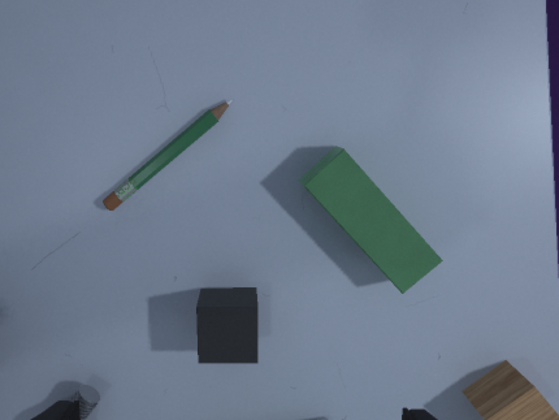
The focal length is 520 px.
How much approach distance remains between the fingertips and the block @ (369, 219), in millimeters? Answer: Roughly 159 mm
How much approach distance remains between the fingertips and the pencil @ (165, 156), in millimeters? Answer: Roughly 178 mm
How much approach distance remains between the fingertips and the cube @ (228, 325), in millimeters? Answer: Roughly 151 mm
